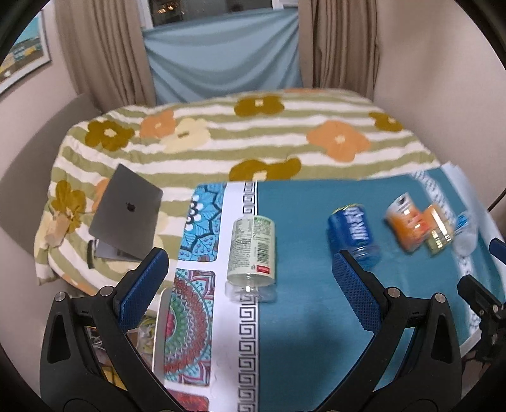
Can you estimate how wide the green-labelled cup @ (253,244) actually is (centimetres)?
Around 5.6cm, I'd say.
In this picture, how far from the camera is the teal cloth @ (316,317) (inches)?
About 8.4in.
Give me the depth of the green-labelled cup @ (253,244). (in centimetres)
It's 23.2cm away.
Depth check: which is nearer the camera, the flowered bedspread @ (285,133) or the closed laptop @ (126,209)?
That's the closed laptop.
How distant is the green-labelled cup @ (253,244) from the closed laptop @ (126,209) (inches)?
18.6in
